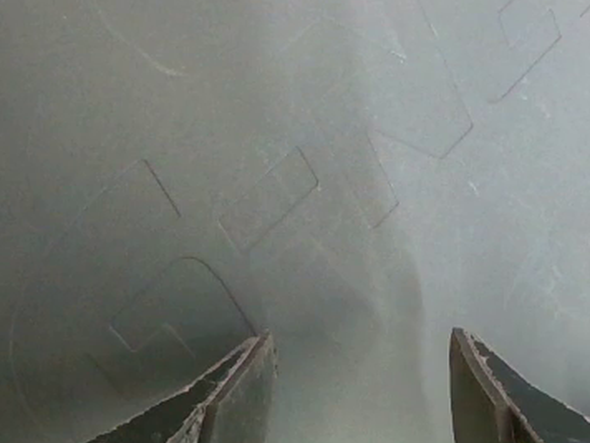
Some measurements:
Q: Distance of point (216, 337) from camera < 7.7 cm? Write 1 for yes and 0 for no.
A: 0
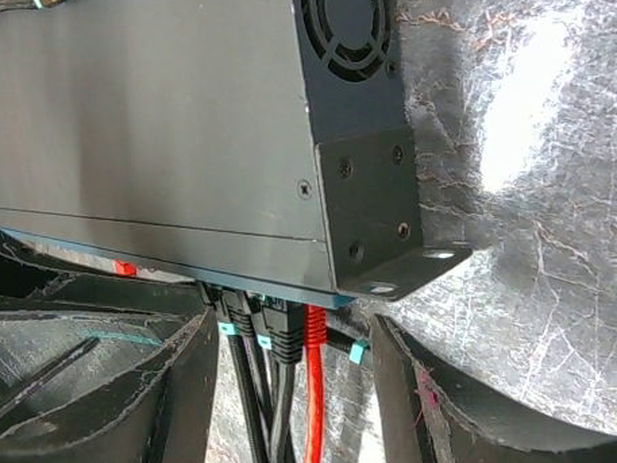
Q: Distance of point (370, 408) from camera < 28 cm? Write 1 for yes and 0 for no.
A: 1
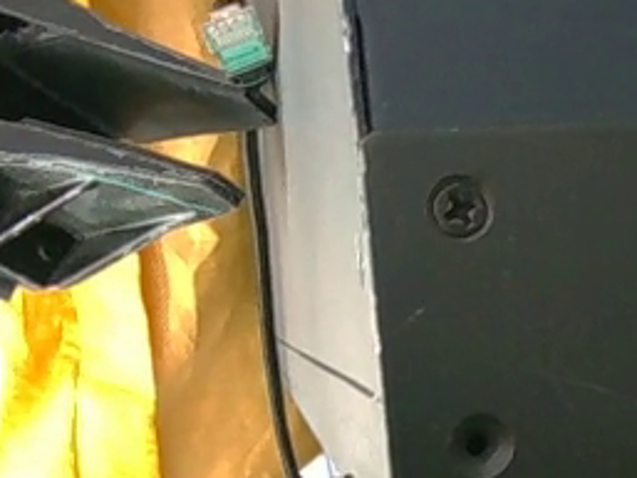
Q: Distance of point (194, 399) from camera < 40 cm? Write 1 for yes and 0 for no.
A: 0
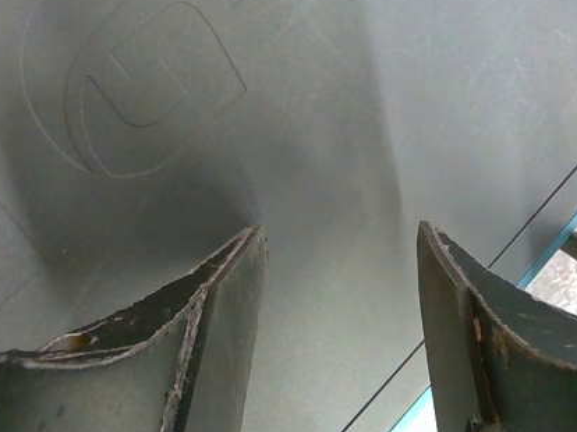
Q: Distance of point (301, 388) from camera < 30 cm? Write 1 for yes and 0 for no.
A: 1
